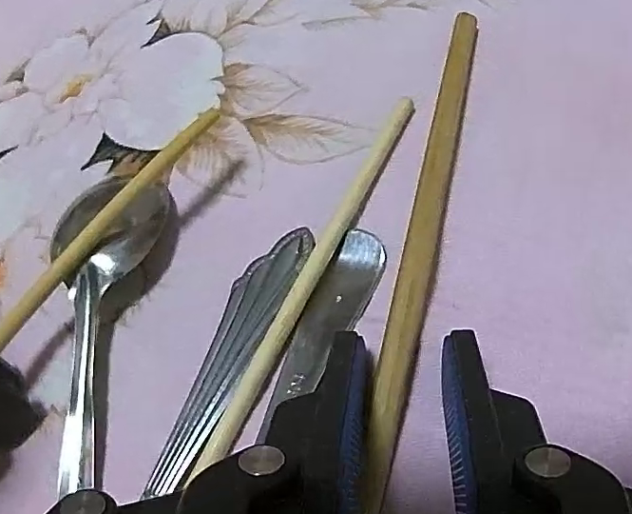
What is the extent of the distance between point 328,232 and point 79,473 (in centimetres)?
8.8

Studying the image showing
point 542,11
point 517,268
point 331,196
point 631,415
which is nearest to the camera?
point 631,415

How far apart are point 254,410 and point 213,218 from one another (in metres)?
0.06

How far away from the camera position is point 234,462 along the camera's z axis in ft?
0.28

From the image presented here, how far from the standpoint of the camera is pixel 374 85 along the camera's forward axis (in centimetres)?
17.3

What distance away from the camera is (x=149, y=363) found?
0.14 metres

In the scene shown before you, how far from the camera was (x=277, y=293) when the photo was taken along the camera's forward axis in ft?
0.47

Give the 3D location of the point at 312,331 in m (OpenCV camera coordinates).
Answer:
(-0.001, 0.017, 0.137)

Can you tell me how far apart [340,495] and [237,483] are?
1.5 centimetres

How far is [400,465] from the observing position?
0.12 metres

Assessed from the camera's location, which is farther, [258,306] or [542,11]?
[542,11]

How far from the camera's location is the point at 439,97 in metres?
0.16

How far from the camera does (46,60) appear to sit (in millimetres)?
211

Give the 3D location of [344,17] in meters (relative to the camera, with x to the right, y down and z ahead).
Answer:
(0.009, -0.082, 0.190)

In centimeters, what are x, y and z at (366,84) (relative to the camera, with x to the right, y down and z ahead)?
(1.5, -5.3, 17.4)

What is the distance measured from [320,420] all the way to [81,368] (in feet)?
0.25

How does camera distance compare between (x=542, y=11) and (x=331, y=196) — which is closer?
(x=331, y=196)

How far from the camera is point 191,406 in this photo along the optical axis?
133 mm

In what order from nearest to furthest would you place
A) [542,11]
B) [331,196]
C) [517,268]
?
[517,268]
[331,196]
[542,11]

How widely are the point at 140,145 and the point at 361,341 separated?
0.330 feet

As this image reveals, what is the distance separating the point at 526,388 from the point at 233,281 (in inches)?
2.98

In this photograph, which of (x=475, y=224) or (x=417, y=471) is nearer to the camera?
(x=417, y=471)

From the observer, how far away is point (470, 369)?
0.11 metres
